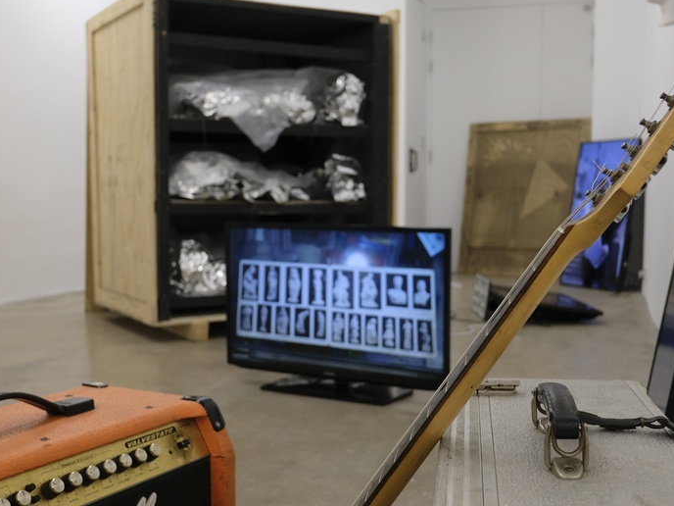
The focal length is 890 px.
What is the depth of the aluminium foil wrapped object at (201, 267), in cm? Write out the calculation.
Edge pixels: (193, 238), (193, 297)
Actual span ~ 28.4 cm
Span in the image = 297 - 238 = 59 px
Distance = focal length * actual span / span in the image = 890 * 28.4 / 59 = 428.4 cm
